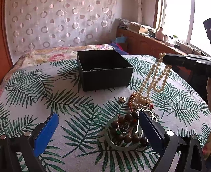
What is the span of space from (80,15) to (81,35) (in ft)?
1.430

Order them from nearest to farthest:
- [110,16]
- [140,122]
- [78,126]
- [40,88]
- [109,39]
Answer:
[140,122] → [78,126] → [40,88] → [110,16] → [109,39]

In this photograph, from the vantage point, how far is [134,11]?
5.655ft

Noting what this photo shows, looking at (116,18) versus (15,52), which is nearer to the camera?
(15,52)

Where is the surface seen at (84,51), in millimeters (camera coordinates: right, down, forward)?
(-64, -108, 294)

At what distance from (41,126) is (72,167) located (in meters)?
0.092

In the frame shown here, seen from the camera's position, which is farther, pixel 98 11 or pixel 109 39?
pixel 109 39

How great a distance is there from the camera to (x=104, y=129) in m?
0.163

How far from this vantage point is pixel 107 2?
1580 mm

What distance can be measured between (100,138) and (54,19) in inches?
82.24

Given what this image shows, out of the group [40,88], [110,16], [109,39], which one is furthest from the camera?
[109,39]

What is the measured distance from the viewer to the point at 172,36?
1.314 meters

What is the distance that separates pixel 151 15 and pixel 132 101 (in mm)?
2169

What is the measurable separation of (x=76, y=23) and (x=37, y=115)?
80.38 inches

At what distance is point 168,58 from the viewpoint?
0.149 m

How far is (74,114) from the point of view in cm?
18.5

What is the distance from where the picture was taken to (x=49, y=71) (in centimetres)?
29.1

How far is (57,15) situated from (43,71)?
1.837 metres

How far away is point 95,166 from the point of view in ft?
0.376

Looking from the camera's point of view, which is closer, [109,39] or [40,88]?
[40,88]

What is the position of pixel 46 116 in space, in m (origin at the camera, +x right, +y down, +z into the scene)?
(-0.117, 0.063, 0.167)

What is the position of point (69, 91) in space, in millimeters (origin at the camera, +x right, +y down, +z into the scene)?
(-88, 14, 232)

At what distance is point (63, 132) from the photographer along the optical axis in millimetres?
152
